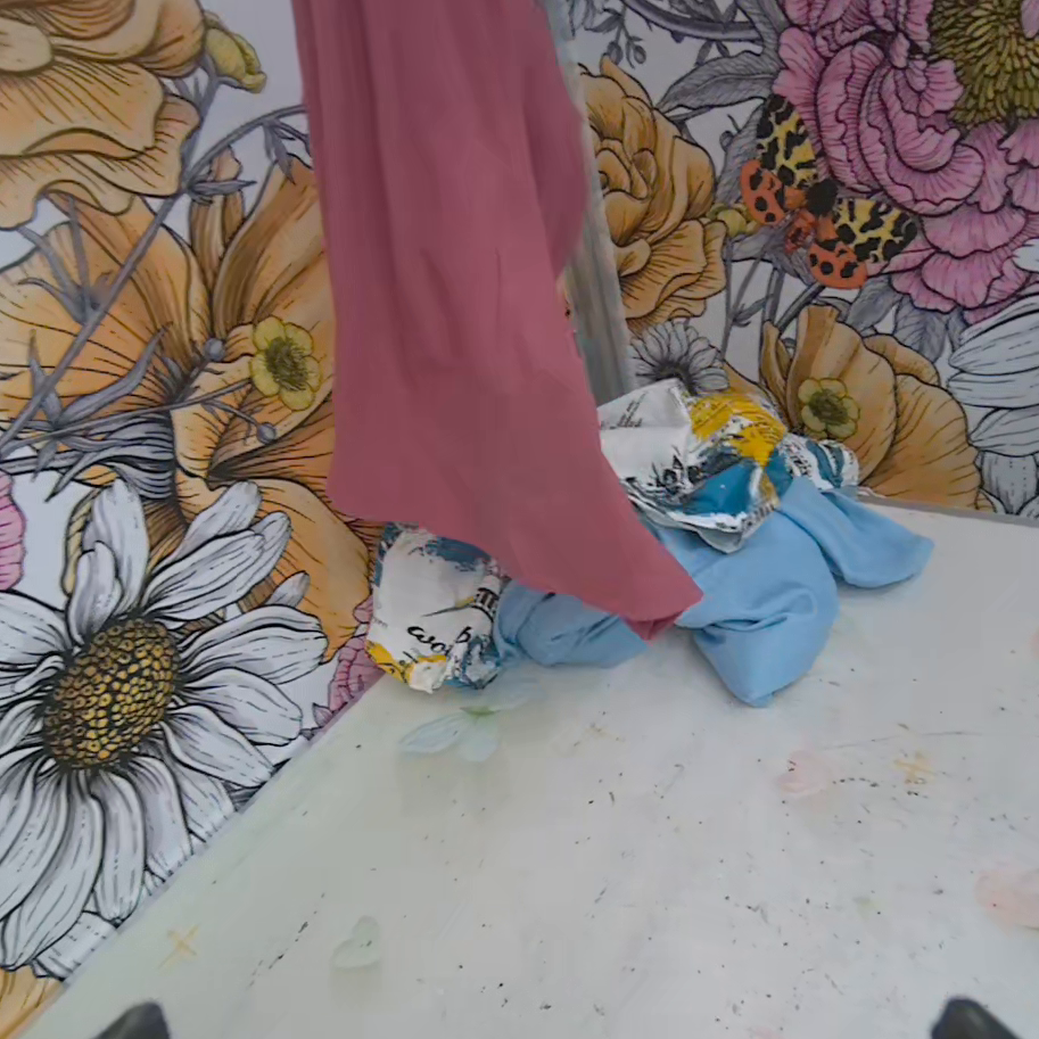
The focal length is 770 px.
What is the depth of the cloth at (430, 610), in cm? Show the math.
Physical size ≈ 10.2 cm
Edge pixels: (373, 603), (493, 619)
Apparent size = √((493 − 373)² + (619 − 603)²) = 121 px
Distance from the camera = focal length × physical size / apparent size = 770 × 10.2 / 121 = 64.9 cm
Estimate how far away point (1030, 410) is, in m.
0.627
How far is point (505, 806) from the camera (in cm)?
53.3
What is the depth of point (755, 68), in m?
0.604
